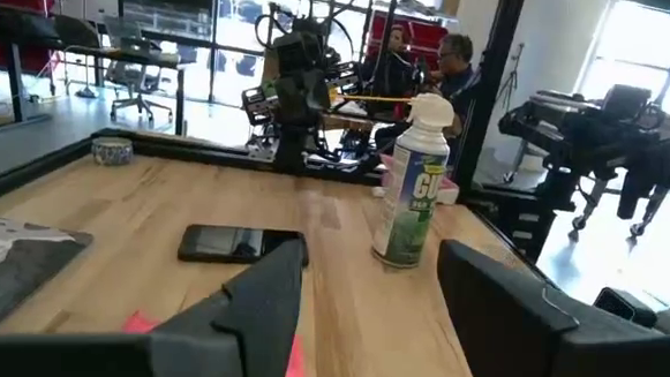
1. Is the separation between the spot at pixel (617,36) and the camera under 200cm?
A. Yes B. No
B. No
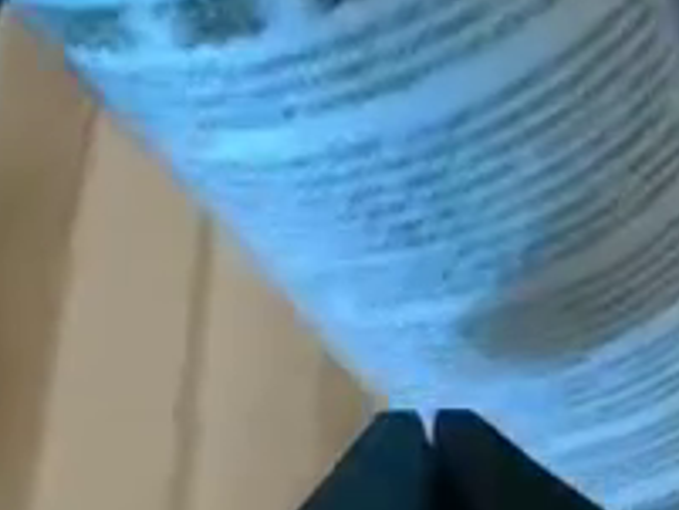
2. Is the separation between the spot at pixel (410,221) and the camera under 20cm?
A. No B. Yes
B. Yes
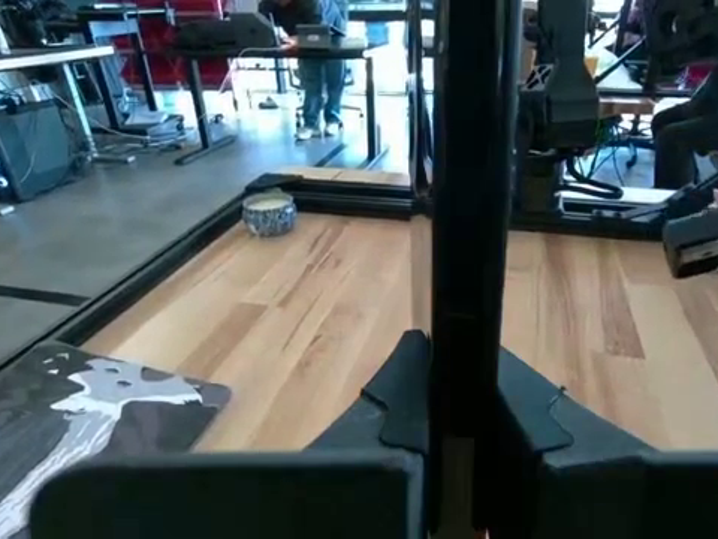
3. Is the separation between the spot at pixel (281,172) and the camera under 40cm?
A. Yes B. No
B. No
